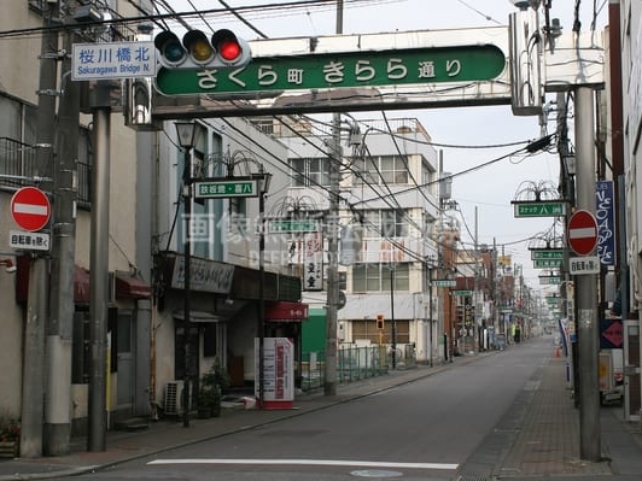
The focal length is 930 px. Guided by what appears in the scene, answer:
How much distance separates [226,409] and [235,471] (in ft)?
39.3

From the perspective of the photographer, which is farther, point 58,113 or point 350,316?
point 350,316

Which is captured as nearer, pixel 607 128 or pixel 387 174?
pixel 607 128

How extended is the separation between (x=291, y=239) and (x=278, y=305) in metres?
8.89

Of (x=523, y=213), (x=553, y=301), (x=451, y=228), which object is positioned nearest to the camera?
(x=523, y=213)

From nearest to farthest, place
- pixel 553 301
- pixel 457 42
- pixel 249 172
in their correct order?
pixel 457 42 < pixel 249 172 < pixel 553 301

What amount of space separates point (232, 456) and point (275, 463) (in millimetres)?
1331

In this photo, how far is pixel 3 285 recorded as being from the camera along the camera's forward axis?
1598cm

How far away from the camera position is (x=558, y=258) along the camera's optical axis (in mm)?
28072

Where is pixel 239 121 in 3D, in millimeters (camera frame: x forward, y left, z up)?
(29264, 2571, 3771)

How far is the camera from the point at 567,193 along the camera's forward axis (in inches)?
1023

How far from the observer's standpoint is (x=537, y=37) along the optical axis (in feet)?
45.3

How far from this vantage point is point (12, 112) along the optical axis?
16.8 metres

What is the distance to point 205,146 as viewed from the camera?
85.3 ft

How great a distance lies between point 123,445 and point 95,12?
7.64 m

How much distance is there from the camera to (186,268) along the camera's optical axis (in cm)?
2095

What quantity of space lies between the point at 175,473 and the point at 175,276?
31.8 ft

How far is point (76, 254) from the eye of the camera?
1857 centimetres

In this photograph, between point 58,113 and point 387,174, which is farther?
point 387,174

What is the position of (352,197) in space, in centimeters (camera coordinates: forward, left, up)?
(6021, -208, 282)

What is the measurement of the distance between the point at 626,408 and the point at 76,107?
527 inches

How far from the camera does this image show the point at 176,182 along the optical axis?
24.0 meters

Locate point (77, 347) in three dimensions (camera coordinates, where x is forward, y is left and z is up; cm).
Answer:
(1528, 400, -177)
